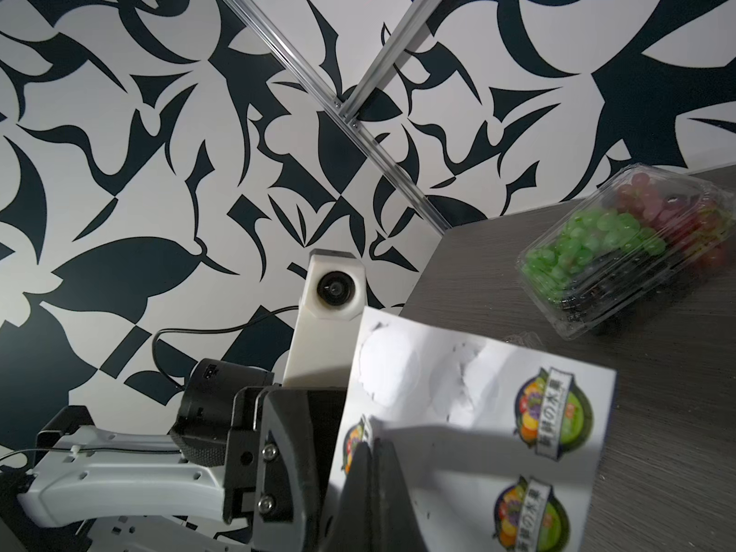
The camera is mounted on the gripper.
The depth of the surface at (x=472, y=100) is 56.7 cm.
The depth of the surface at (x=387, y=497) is 6.7 cm.
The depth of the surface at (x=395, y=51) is 54.9 cm.
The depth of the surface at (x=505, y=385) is 8.2 cm.
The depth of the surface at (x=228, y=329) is 69.1 cm.
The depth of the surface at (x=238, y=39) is 70.4 cm.
